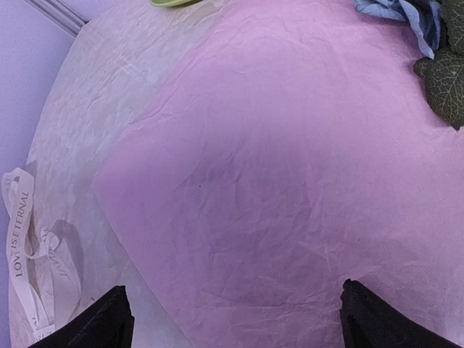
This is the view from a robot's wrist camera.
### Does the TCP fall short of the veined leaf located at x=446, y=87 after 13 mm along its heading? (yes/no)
Yes

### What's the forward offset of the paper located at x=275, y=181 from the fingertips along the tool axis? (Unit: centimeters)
4.9 cm forward.

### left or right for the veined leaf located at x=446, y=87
Confirmed: right.

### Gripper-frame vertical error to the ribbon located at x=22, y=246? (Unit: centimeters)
The gripper's vertical error to the ribbon located at x=22, y=246, expressed in its own frame, is 8.7 cm down.

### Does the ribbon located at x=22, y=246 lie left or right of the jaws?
left

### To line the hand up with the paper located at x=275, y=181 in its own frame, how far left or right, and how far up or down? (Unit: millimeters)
The in-plane displacement from the gripper axis to the paper located at x=275, y=181 amounts to 20 mm to the right and 29 mm up.

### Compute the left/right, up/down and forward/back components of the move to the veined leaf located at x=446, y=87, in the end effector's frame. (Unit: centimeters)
The gripper should go 9.7 cm to the right, 8.6 cm up and 3.0 cm forward.

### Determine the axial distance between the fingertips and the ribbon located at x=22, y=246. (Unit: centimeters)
10.1 cm in the pointing direction.

